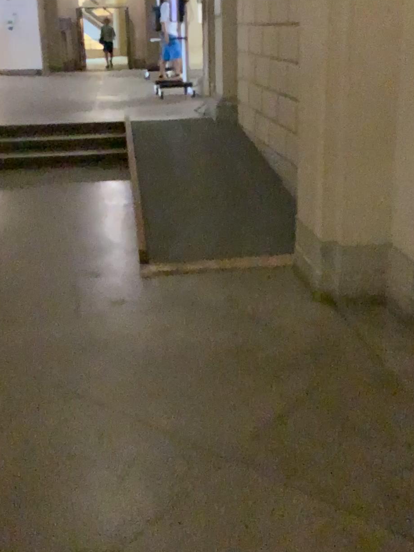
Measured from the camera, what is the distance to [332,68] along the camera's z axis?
3.56m

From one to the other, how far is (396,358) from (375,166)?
3.25 ft

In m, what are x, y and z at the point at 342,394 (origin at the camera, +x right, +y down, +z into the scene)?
(0.55, 0.48, 2.95)

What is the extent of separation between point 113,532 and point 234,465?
1.65ft

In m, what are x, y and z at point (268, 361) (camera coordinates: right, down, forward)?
(0.27, 0.38, 3.24)

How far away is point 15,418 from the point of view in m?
2.81

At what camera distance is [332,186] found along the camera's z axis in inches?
147

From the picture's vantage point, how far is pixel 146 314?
378 cm

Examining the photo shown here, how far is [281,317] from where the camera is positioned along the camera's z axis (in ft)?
12.1

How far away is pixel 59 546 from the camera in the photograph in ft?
7.06

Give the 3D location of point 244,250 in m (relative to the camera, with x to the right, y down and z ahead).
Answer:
(0.25, -0.17, 4.72)

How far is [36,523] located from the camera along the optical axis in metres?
2.25

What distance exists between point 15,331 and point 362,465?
1885mm

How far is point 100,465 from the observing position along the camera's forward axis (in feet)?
8.28

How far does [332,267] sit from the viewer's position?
12.8ft

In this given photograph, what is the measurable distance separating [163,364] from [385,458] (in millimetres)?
1090
